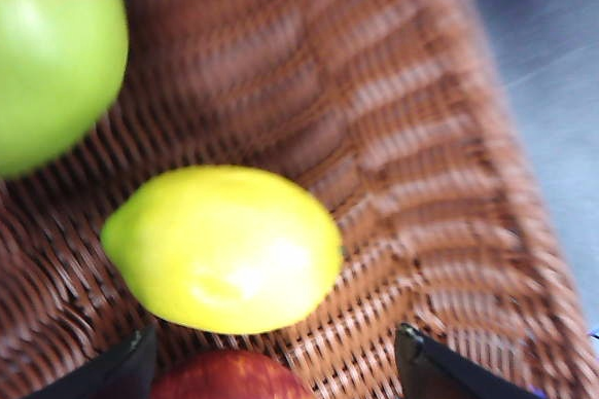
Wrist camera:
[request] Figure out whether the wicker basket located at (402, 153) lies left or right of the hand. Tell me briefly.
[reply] Confirmed: right.
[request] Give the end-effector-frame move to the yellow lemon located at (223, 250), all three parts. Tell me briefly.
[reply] Roughly 0.016 m left, 0.021 m up and 0.017 m forward.
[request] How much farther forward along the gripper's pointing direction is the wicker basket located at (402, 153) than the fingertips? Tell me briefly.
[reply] Close to 0.077 m.
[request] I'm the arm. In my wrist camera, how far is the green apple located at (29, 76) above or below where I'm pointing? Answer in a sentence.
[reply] Moving 0.070 m up aligns it.
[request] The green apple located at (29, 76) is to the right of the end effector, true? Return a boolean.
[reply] False
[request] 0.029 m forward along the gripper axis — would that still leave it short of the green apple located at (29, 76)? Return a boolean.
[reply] False
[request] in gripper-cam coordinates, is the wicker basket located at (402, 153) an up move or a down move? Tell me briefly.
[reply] Direction: up.
